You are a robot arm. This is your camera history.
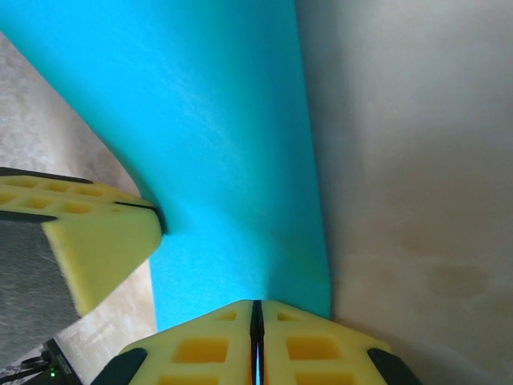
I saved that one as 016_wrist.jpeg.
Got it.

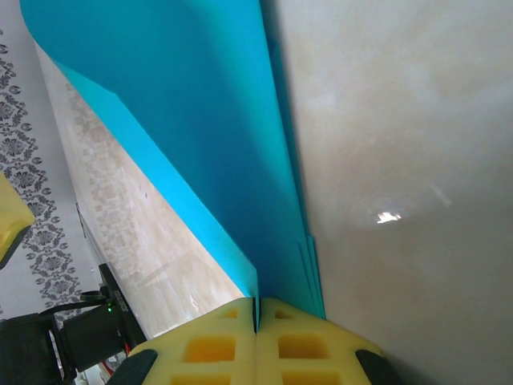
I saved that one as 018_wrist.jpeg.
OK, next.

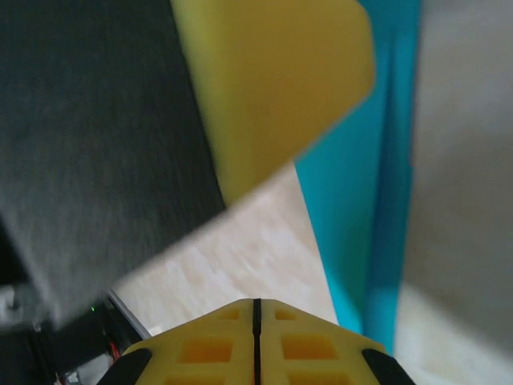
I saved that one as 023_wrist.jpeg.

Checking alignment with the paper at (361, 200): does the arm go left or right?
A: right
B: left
A
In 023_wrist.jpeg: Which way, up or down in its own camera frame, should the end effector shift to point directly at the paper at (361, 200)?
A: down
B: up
B
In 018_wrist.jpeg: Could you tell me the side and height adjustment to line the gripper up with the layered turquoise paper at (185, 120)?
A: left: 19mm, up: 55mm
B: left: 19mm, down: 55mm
A
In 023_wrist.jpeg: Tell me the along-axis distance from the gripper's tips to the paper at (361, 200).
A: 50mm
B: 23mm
B
